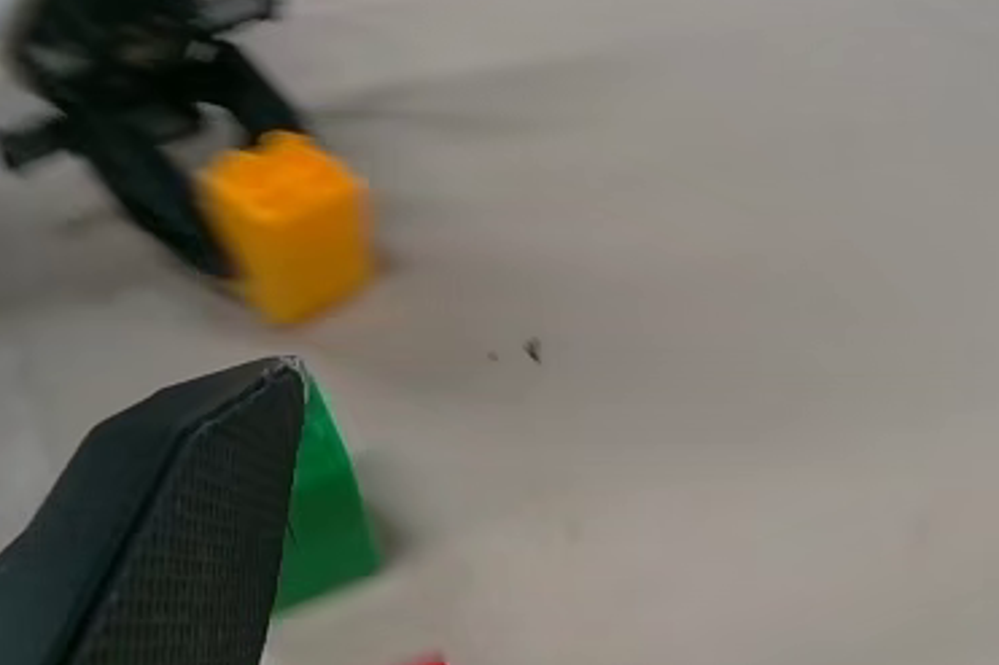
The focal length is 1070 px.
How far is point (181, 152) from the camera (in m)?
0.354
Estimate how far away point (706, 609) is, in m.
0.218
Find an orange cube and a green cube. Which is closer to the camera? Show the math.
Orange cube: at (281, 200), depth ≈ 28.2 cm
Green cube: at (329, 550), depth ≈ 21.7 cm
Comparison: 21.7 < 28.2
Closer: green cube
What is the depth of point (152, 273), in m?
0.322
